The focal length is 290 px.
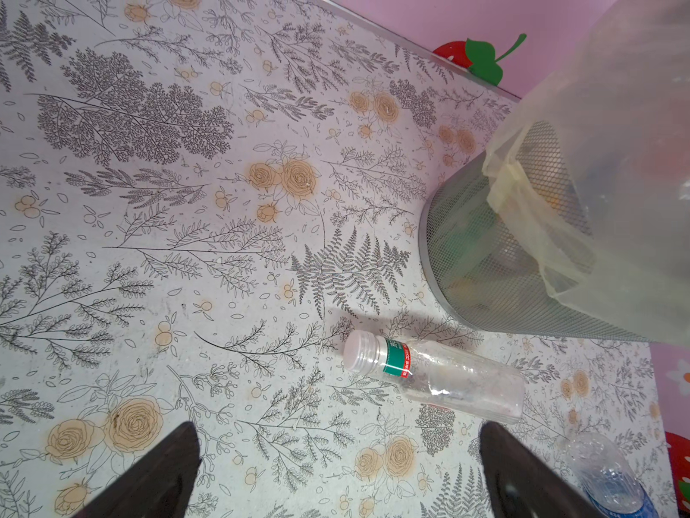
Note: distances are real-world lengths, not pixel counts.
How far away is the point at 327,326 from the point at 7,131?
0.310m

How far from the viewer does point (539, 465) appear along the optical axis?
0.073 meters

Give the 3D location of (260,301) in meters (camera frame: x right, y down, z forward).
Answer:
(-0.084, 0.040, 0.285)

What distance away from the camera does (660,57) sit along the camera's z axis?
0.471 ft

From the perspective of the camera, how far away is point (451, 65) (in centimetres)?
47.3

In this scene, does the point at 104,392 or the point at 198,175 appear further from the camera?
the point at 198,175

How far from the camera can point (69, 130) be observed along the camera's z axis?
252mm

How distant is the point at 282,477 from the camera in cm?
26.2

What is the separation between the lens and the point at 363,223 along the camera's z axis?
349 mm

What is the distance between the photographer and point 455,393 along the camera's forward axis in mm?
279

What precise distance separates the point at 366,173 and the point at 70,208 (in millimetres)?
288

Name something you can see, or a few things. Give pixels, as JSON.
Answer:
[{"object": "green band", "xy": [396, 358]}]

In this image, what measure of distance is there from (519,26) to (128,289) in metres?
0.598

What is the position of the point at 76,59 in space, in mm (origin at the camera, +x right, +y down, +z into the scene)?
(-241, -168, 265)

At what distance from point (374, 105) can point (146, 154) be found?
27.1cm

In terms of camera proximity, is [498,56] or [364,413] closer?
[364,413]

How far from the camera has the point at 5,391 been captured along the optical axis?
204mm

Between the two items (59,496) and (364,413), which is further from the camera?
(364,413)
